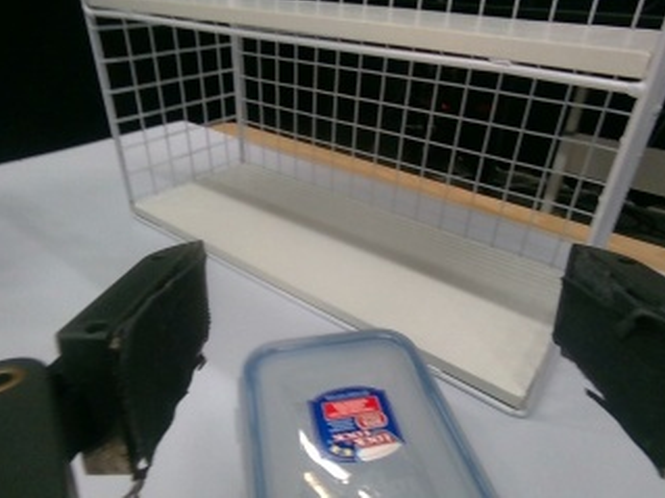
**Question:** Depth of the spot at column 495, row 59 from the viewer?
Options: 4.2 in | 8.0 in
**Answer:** 8.0 in

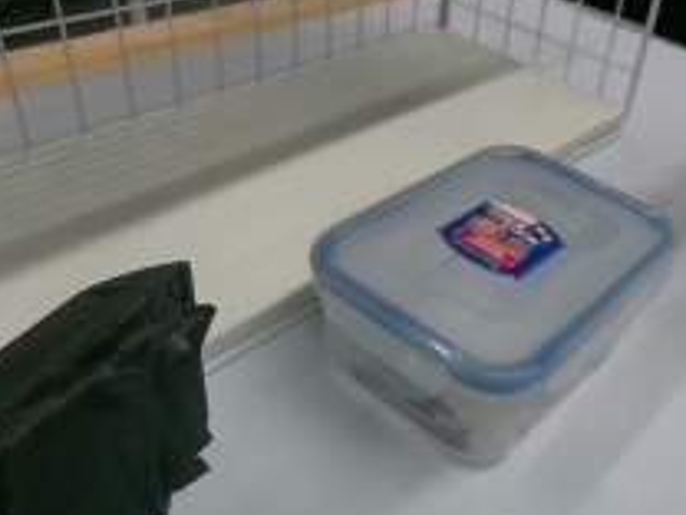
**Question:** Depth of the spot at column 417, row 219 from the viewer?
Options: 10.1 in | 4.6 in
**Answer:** 10.1 in

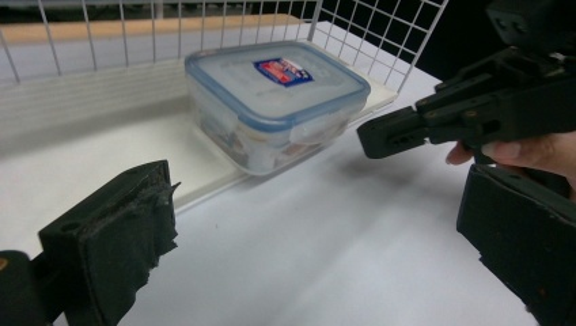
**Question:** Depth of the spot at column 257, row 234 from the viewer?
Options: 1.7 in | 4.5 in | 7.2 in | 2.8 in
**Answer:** 7.2 in

